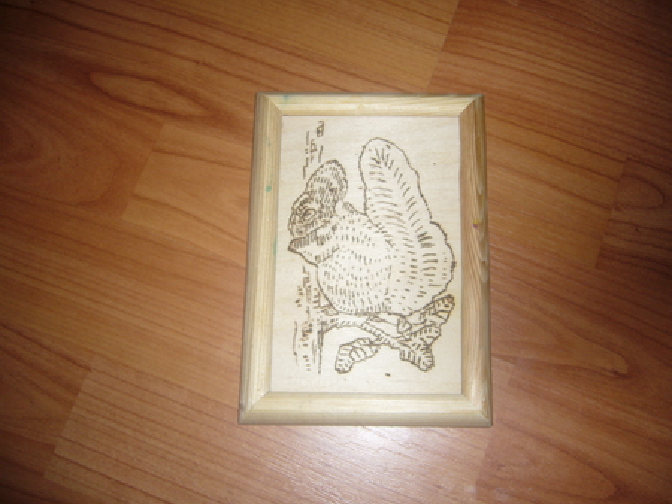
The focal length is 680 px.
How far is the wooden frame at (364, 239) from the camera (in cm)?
38.8
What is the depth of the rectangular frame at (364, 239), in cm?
38.8
